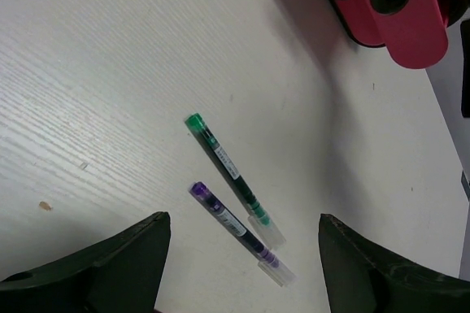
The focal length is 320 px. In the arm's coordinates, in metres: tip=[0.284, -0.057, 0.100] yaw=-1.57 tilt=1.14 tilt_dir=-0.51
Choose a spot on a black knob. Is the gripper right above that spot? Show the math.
Black knob: at (389, 0)
Going straight down, the gripper lands at: (148, 212)
Gap right in the picture: about 0.138 m
Gap up in the picture: about 0.162 m
Picture right, in the arm's axes = (cos(yaw), sin(yaw)) = (cos(-1.57), sin(-1.57)) = (0.001, -1.000)
Picture up, in the arm's axes = (-sin(yaw), cos(yaw)) = (1.000, 0.001)
Move = gap right * picture right + gap up * picture up = 0.138 * (0.001, -1.000) + 0.162 * (1.000, 0.001) = (0.162, -0.138) m
New position = tip + move = (0.284, -0.057) + (0.162, -0.138) = (0.446, -0.195) m
Distance to move = sqrt(0.162^2 + (-0.138)^2) = 0.213 m
Lined up (within 0.02 m)? 0.213 >= 0.02, so no
